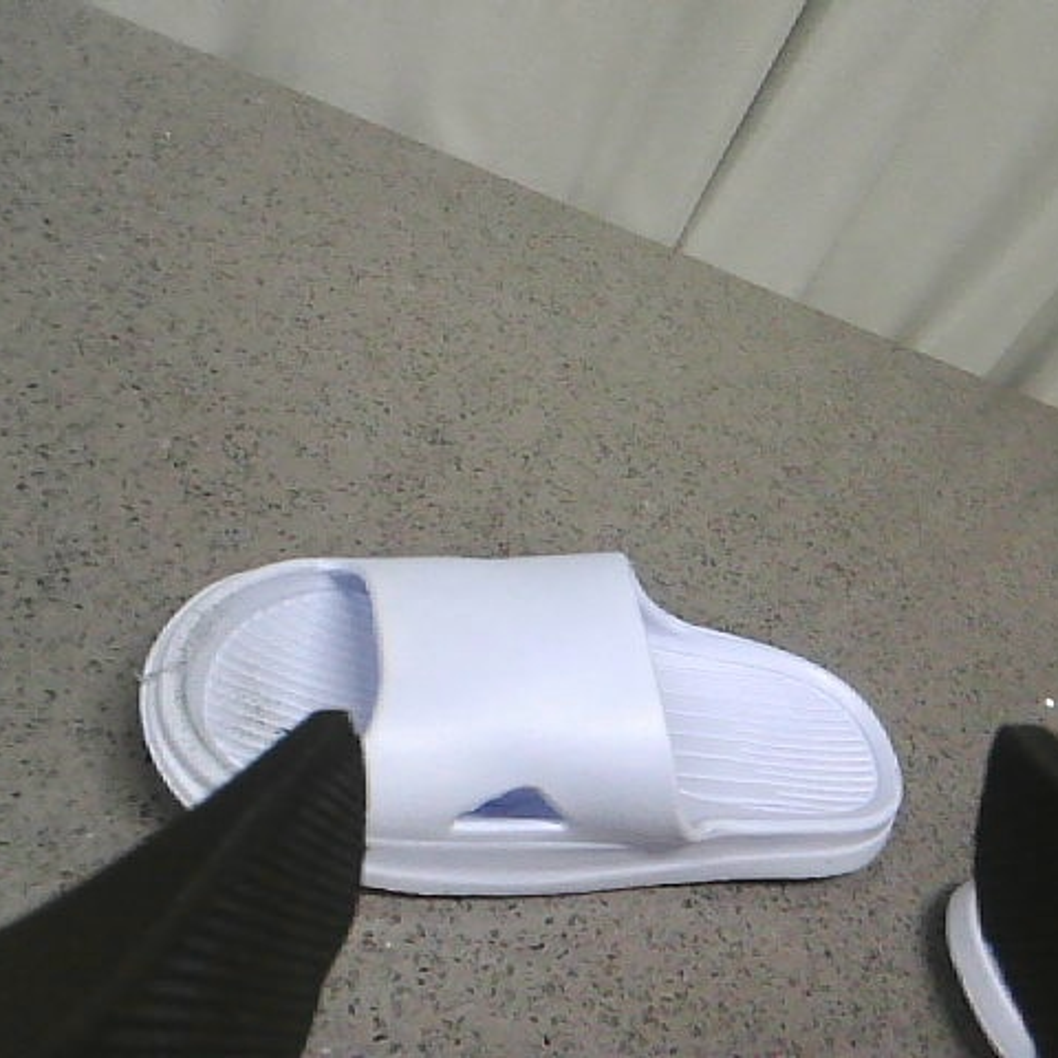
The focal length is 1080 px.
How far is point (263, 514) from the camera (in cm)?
34.7
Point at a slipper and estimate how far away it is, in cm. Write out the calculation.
Location: (567, 739)
Endpoints: (517, 558), (524, 893)
Apparent size = √((524 − 517)² + (893 − 558)²) = 335 px
True size ≈ 9.3 cm
Depth = focal length × true size / apparent size = 1080 × 9.3 / 335 = 30.0 cm
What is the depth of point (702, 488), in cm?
48.6
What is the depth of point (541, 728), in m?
0.278
